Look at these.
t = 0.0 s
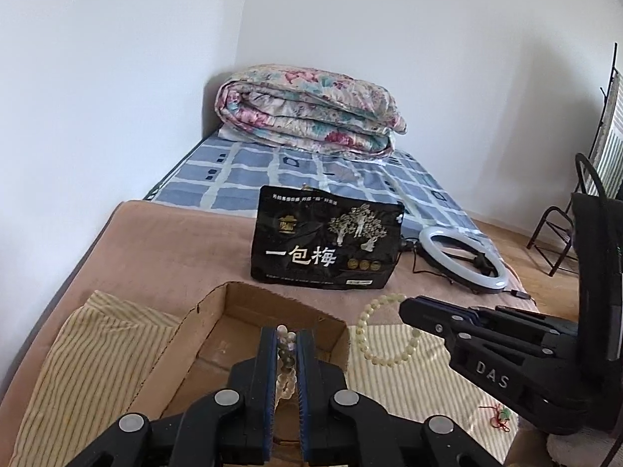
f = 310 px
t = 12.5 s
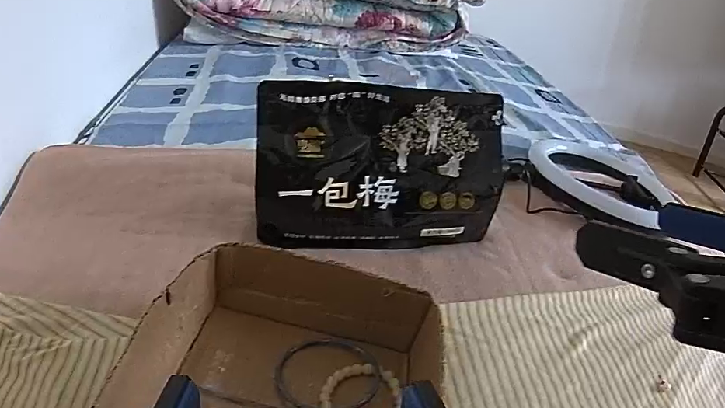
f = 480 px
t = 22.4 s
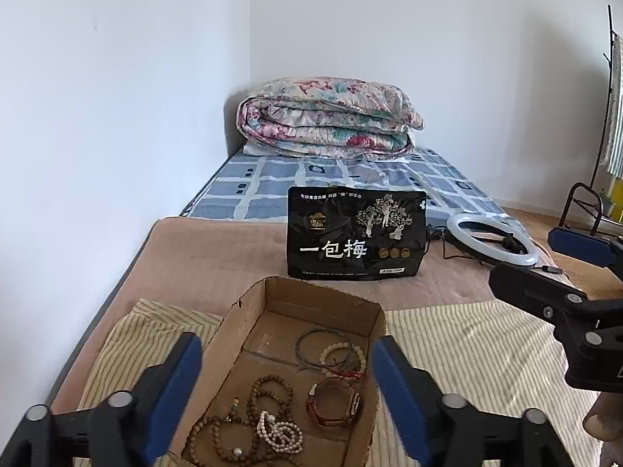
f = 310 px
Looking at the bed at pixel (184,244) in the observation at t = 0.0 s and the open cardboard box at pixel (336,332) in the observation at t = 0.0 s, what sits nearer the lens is the open cardboard box.
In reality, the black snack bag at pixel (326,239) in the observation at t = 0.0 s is 15.4 centimeters wide.
